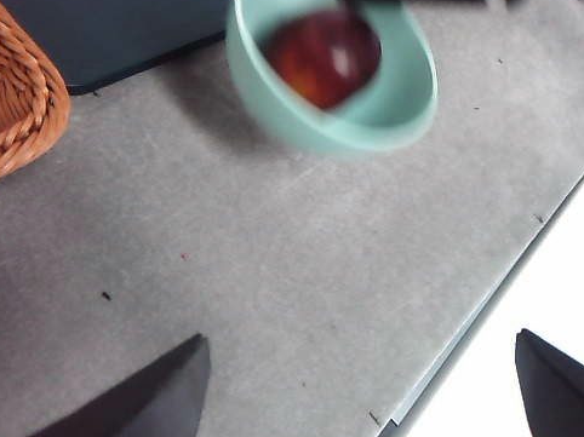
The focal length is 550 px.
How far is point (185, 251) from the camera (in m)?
0.309
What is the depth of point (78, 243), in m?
0.286
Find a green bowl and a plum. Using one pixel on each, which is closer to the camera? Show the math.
Green bowl: pixel (391, 119), depth ≈ 34.3 cm
Plum: pixel (326, 56), depth ≈ 30.9 cm
Comparison: 30.9 < 34.3
Answer: plum
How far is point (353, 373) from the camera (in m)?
0.322
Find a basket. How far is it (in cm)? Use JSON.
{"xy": [11, 105], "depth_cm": 25.3}
